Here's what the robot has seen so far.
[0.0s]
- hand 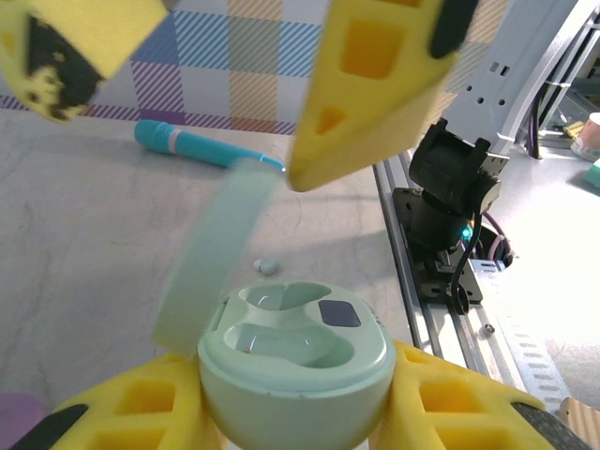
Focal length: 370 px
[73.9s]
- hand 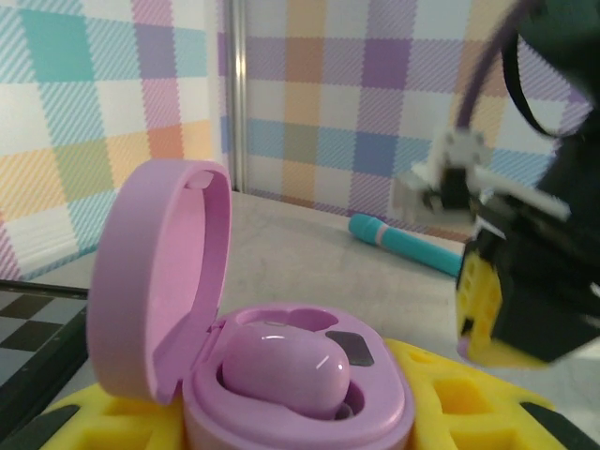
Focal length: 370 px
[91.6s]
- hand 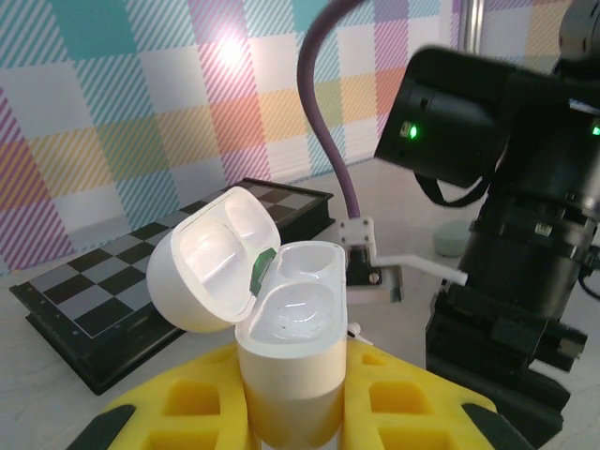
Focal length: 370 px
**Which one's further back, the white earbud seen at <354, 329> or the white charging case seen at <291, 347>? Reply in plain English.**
When the white earbud seen at <354, 329> and the white charging case seen at <291, 347> are compared by camera distance, the farther is the white earbud.

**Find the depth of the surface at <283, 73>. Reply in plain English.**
The camera depth at the surface at <283, 73> is 64.7 centimeters.

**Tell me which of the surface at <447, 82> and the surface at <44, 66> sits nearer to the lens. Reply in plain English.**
Looking at the surface at <447, 82> and the surface at <44, 66>, what sits nearer the lens is the surface at <447, 82>.

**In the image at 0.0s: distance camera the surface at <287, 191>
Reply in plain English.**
Along the camera's viewing axis, the surface at <287, 191> is 52.6 centimeters out.

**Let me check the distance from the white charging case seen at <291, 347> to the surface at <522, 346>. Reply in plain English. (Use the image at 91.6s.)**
Going straight from the white charging case seen at <291, 347> to the surface at <522, 346> covers 14.7 centimeters.

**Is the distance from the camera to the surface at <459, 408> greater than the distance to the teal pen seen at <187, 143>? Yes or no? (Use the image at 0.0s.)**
no

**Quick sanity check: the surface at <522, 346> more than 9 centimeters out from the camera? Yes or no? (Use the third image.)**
yes

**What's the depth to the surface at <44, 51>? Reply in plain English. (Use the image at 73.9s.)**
From where the picture was taken, the surface at <44, 51> is about 50.2 centimeters away.

